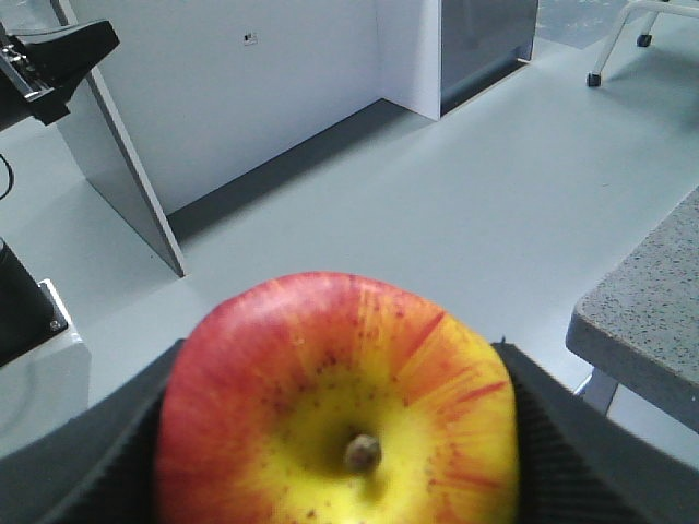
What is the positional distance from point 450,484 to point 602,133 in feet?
7.05

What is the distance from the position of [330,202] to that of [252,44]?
1.926ft

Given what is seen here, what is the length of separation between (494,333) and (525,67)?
1.51 m

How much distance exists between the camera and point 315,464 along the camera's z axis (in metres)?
0.09

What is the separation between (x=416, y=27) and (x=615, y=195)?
36.44 inches

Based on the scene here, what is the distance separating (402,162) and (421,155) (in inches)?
3.12

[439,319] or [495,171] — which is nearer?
[439,319]

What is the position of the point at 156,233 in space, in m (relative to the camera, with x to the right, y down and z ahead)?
(-0.562, -0.033, 1.575)

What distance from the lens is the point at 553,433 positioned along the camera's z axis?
80 mm

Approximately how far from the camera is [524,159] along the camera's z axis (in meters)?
1.91

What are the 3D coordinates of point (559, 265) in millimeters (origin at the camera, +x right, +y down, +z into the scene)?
(592, 60, 1527)

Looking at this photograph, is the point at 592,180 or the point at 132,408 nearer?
the point at 132,408

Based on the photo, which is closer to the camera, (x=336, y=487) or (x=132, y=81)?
(x=336, y=487)

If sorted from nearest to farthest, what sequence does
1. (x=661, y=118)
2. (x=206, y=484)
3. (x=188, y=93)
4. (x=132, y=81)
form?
(x=206, y=484), (x=132, y=81), (x=188, y=93), (x=661, y=118)

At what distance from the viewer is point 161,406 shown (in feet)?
0.29

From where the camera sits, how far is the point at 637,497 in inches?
2.58

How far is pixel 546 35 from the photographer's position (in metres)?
2.63

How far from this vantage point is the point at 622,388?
0.37 metres

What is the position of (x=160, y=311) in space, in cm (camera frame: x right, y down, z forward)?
(-54.7, 19.5, 156.1)

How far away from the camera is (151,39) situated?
157.4 centimetres

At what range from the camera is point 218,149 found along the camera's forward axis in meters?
1.91

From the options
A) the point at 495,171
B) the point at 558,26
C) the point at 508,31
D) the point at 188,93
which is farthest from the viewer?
the point at 558,26

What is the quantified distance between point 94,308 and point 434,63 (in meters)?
1.45
